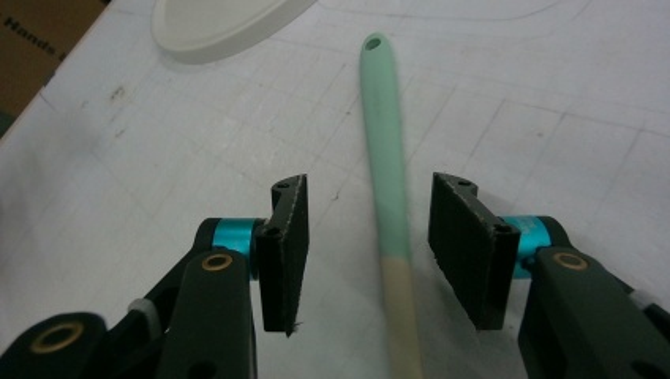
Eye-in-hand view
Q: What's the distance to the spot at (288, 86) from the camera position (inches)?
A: 7.1 inches
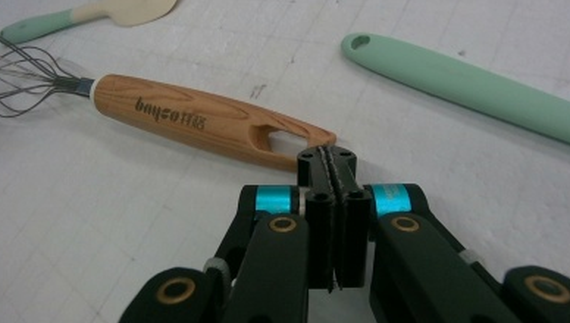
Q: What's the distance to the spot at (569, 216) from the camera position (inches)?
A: 3.2 inches
